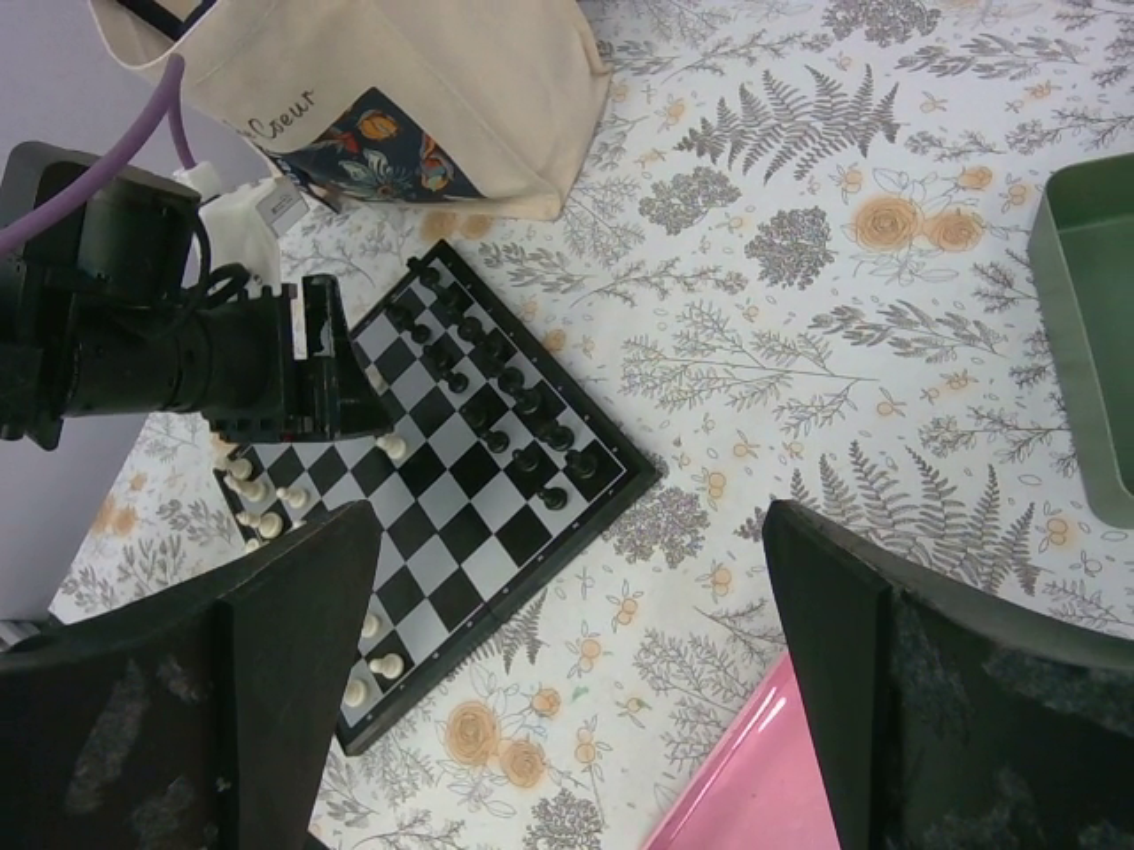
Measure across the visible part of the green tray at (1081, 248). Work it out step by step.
True span ~ 16.1 cm
Edges: (1081, 163), (1081, 470)
Span in pixels = 470 - 163 = 307 px
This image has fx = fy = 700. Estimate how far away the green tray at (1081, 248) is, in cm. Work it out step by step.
Depth = focal length * true span / span in pixels = 700 * 16.1 / 307 = 36.7 cm
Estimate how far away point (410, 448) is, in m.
0.518
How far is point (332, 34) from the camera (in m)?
0.411
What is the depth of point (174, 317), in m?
0.343
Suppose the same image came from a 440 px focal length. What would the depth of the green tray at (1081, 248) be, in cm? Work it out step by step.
Depth = focal length * true span / span in pixels = 440 * 16.1 / 307 = 23.1 cm
